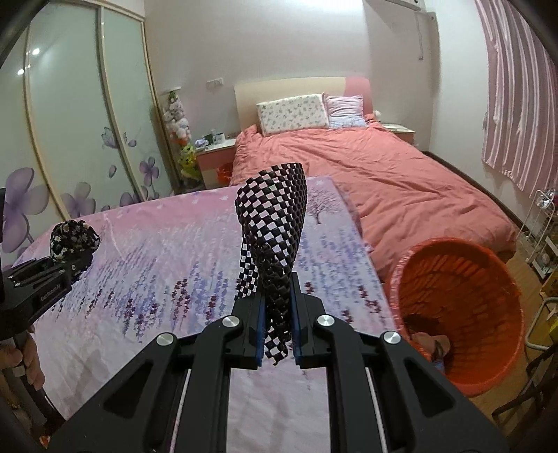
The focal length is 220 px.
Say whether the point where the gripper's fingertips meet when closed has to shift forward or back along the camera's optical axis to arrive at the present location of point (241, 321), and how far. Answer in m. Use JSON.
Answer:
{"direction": "back", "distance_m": 0.054}

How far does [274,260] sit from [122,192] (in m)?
1.72

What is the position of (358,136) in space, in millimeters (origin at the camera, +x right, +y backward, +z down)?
(680, -1661, -774)

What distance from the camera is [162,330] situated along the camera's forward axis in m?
0.23

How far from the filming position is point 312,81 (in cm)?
183.3

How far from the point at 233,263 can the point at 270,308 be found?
22.9 cm

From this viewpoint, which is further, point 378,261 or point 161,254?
point 378,261

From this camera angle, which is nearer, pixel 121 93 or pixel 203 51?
pixel 121 93

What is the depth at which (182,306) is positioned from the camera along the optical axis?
259 millimetres

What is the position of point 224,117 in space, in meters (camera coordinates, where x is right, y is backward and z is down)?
(-0.588, -2.030, -1.160)

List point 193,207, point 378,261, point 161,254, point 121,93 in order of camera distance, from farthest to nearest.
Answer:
point 121,93
point 378,261
point 193,207
point 161,254

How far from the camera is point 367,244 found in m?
0.62

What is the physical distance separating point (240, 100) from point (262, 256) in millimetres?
2226

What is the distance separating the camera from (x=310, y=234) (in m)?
0.35

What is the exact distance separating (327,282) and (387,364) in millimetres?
223

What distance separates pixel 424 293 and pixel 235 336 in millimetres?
457

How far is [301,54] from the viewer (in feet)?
5.56

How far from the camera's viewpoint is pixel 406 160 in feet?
3.96

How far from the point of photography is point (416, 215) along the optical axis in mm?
736

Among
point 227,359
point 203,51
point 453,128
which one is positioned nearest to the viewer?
point 227,359

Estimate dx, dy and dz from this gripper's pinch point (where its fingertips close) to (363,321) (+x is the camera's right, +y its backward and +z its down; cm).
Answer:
(9.5, -8.9, 7.3)

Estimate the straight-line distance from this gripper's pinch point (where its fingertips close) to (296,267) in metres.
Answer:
0.17

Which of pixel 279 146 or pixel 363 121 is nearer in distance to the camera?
pixel 279 146

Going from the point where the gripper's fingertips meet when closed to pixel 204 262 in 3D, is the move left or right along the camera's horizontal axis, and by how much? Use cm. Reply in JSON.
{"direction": "left", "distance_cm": 12.0}

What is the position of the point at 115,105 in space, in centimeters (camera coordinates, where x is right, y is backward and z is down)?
(-126.9, -108.7, -93.1)

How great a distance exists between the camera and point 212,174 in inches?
80.19

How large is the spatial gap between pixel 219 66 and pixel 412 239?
7.398ft
